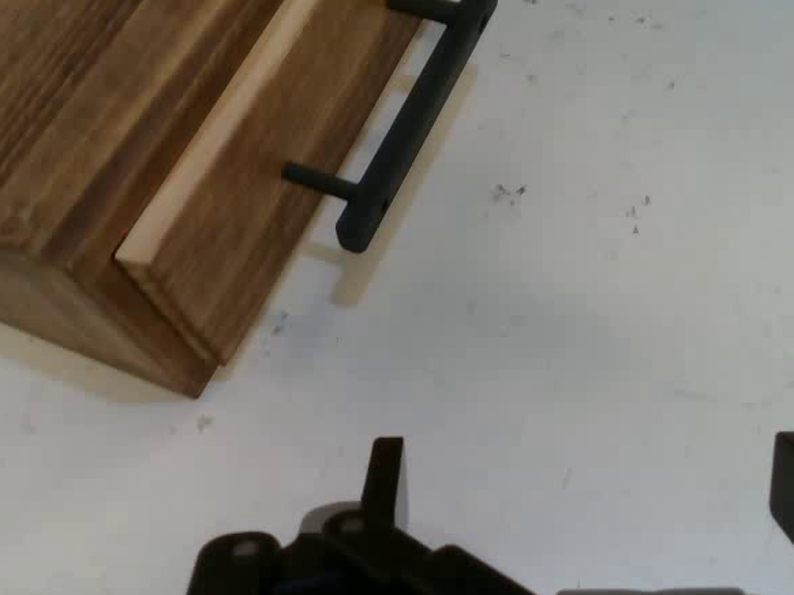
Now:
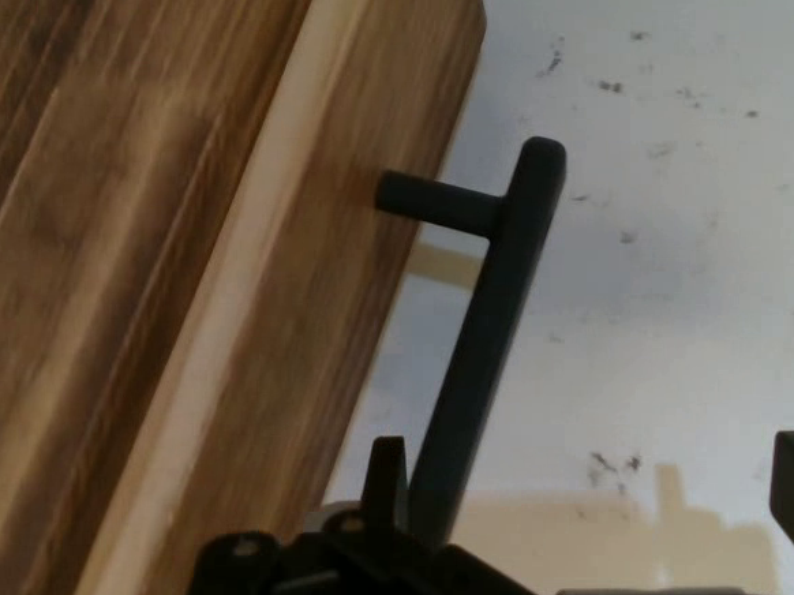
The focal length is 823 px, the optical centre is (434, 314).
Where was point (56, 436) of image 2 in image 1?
[223, 17]
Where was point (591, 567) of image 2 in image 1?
[489, 241]
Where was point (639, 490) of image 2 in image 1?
[523, 204]
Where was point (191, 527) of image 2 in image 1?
[276, 98]
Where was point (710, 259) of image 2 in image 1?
[578, 90]
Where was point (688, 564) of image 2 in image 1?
[547, 240]
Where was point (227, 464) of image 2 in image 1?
[295, 82]
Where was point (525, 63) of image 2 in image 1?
out of view
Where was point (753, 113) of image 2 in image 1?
[611, 19]
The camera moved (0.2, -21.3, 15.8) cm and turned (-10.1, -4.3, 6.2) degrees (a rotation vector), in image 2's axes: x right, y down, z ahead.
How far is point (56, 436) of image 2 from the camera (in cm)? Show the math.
Same point in image 1: (223, 17)
Lens distortion: small
With the camera's turn undone = (223, 17) rotated by (10.1, 4.3, -6.2) degrees = (233, -128)
Disparity in y = -128 - 436 = -564 px
Pixels from centre = -128 - 314 = -442 px
Depth = (focal length · move down - pixels from centre · move ahead) / disparity = (823 · (-21.3) - (-442) · 15.8) / (-564) = (-17529.9 - (-6983.6)) / (-564) = -10546.3 / (-564) = 18.7 cm
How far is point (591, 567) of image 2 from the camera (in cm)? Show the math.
Same point in image 1: (489, 241)
Lens distortion: small
With the camera's turn undone = (489, 241) rotated by (10.1, 4.3, -6.2) degrees = (538, 81)
Disparity in y = 81 - 567 = -486 px
Pixels from centre = 81 - 314 = -233 px
Depth = (focal length · move down - pixels from centre · move ahead) / disparity = (823 · (-21.3) - (-233) · 15.8) / (-486) = (-17529.9 - (-3681.4)) / (-486) = -13848.5 / (-486) = 28.5 cm
